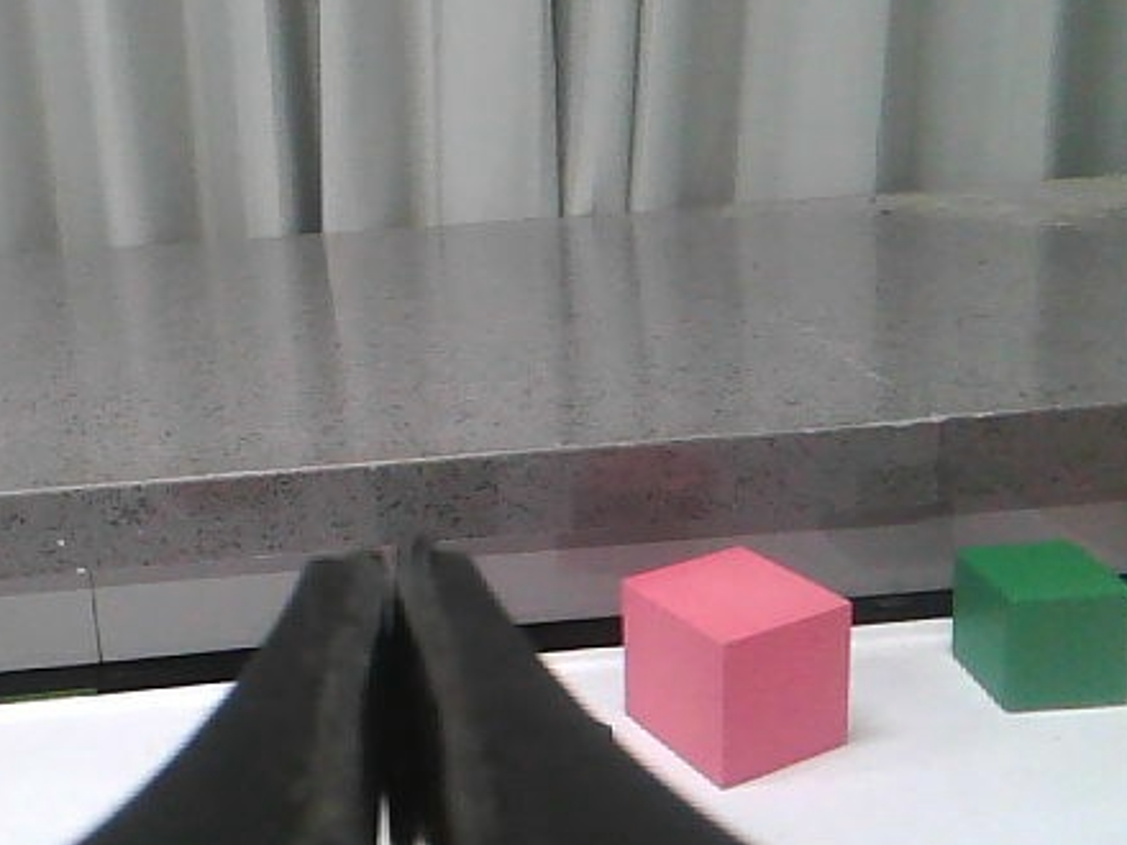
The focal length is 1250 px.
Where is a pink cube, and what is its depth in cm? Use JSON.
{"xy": [733, 643], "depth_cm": 44.4}
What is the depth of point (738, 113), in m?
1.190
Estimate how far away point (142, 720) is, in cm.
52.7
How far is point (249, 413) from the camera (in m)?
0.616
